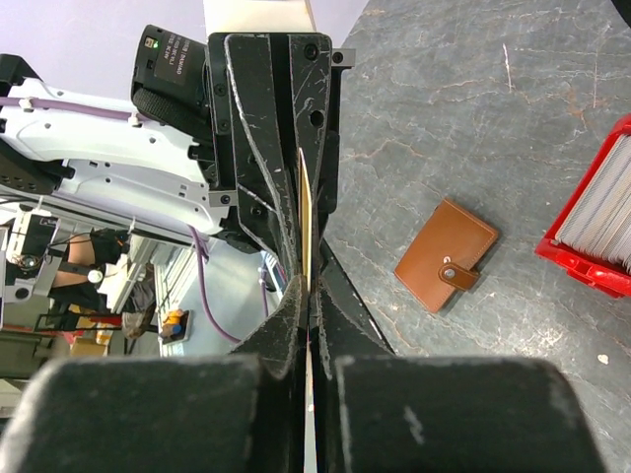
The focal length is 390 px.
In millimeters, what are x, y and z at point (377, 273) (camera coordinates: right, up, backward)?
(80, -45, -488)

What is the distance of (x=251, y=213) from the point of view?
21.6 centimetres

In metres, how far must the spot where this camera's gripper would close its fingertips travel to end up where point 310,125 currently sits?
0.081

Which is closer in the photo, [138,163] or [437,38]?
[138,163]

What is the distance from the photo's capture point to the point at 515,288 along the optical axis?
35.0 centimetres

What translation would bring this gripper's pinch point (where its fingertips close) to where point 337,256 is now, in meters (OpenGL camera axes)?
(0.036, -0.009, -0.407)

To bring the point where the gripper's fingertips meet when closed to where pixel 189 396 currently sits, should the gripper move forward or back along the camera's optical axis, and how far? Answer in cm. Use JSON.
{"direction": "back", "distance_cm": 11.7}

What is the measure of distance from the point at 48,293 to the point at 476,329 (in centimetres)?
89.8

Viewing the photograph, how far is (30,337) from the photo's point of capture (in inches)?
171.80

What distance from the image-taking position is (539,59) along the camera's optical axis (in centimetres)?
39.3

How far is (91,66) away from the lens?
0.636 meters

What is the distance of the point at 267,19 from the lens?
0.648 ft

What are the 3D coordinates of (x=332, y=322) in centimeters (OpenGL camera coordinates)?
(0.5, -2.1, -9.6)

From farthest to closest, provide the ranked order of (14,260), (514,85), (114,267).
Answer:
1. (114,267)
2. (14,260)
3. (514,85)

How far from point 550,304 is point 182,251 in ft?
3.051

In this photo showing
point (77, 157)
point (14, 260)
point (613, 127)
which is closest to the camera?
point (613, 127)

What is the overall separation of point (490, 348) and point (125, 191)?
433mm

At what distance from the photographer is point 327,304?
4.34 inches

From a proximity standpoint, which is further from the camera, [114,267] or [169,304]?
[114,267]

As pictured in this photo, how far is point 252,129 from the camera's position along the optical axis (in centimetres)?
18.3

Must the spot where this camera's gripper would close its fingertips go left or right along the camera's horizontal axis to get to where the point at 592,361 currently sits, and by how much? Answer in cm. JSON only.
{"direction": "right", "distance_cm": 21.4}

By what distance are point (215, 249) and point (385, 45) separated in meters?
0.562

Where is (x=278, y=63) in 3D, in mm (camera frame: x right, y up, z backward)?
(-17, 86, -190)

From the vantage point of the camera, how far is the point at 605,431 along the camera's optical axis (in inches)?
10.78

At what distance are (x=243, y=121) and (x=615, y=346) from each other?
0.306m

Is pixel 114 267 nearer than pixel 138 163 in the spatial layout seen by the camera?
No

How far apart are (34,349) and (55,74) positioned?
5.018 m
